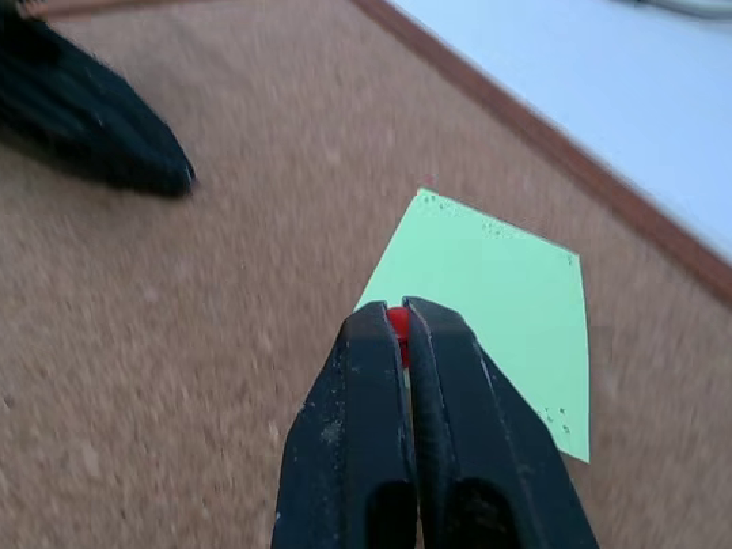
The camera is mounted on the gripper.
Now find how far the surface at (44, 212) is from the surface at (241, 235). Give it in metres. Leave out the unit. 0.062
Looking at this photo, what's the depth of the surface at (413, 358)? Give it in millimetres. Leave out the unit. 83
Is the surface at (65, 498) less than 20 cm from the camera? Yes
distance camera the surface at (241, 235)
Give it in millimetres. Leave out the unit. 166
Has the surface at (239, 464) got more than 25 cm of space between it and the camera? No
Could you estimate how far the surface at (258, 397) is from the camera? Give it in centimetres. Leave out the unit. 13.2
